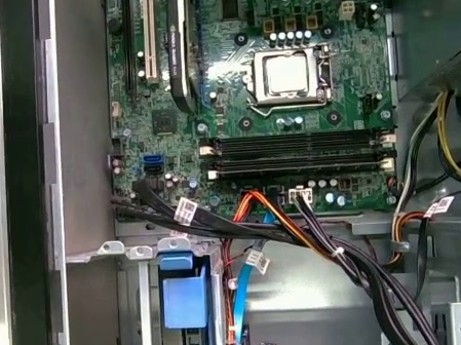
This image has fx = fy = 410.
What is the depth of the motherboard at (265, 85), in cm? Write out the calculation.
True size ≈ 24.4 cm
Edge pixels: (110, 89), (389, 83)
Size in the image = √((389 − 110)² + (89 − 83)²) = 279 px
Depth = focal length × true size ÷ size in the image = 410 × 24.4 ÷ 279 = 35.9 cm
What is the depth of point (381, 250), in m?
0.353
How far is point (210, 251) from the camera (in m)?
0.244
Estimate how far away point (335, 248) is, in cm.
28.9
